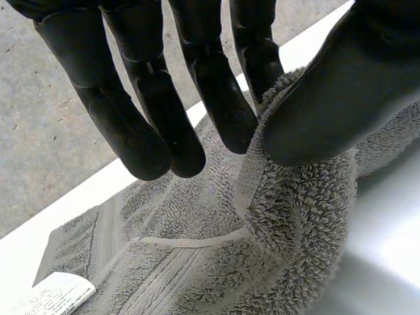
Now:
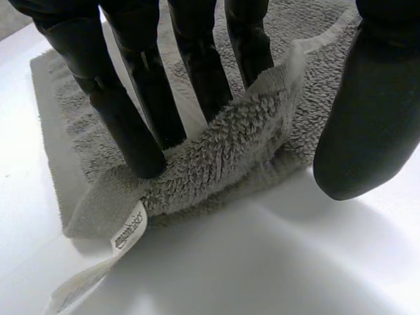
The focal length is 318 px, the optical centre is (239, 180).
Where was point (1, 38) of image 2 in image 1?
[52, 201]
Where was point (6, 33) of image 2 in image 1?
[57, 196]
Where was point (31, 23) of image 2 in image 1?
[76, 186]
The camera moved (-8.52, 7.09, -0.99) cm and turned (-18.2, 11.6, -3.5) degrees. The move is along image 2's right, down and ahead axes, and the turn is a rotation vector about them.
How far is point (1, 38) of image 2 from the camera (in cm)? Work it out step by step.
Match in image 1: (52, 201)
Lens distortion: small
With the camera's turn undone = (52, 201) rotated by (18.2, -11.6, 3.5) degrees = (-56, 76)
Shift in x = -56 - 1 = -57 px
Pixels from centre = -56 - 239 = -295 px
Depth = (focal length * move right - pixels from centre * move ahead) / shift = (318 * (-8.52) - (-295) * (-0.99)) / (-57) = (-2709.36 - 292.05) / (-57) = -3001.41 / (-57) = 52.7 cm
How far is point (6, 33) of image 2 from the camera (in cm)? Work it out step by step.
Match in image 1: (57, 196)
Lens distortion: small
With the camera's turn undone = (57, 196) rotated by (18.2, -11.6, 3.5) degrees = (-50, 71)
Shift in x = -50 - 6 = -56 px
Pixels from centre = -50 - 239 = -289 px
Depth = (focal length * move right - pixels from centre * move ahead) / shift = (318 * (-8.52) - (-289) * (-0.99)) / (-56) = (-2709.36 - 286.11) / (-56) = -2995.47 / (-56) = 53.5 cm
